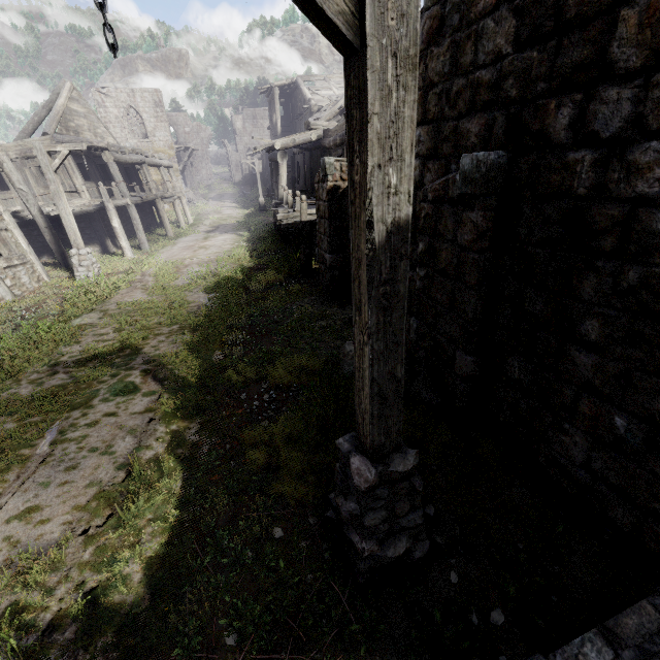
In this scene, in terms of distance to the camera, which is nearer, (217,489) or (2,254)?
(217,489)

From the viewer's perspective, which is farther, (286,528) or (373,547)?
(286,528)

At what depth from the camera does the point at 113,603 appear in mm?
2848

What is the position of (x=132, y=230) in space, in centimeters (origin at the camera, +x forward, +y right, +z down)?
(2233, -1336, -673)

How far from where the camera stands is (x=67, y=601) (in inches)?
111

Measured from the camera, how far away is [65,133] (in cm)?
1784

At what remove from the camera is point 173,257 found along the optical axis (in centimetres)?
1540

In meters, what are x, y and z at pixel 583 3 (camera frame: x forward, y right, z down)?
(2.47, 1.90, -2.44)

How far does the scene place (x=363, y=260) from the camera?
2.04 meters

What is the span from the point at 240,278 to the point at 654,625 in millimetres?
11261

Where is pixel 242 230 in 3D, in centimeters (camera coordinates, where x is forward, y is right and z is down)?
(2272, -600, -685)

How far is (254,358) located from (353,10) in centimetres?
569

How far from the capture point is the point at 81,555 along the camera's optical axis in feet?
10.4

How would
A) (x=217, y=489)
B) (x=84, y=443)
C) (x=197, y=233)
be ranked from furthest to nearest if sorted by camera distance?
(x=197, y=233) > (x=84, y=443) > (x=217, y=489)

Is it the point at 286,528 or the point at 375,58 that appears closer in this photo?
the point at 375,58

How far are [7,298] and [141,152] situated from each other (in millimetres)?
14362

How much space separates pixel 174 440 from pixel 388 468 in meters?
3.27

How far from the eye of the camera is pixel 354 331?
7.99 feet

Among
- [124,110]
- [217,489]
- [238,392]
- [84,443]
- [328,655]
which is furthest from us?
[124,110]

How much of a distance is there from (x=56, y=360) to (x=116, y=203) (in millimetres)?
13151

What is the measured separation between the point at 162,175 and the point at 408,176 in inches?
1142

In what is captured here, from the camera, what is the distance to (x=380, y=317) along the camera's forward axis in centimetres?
216

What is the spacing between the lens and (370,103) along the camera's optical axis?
164 cm
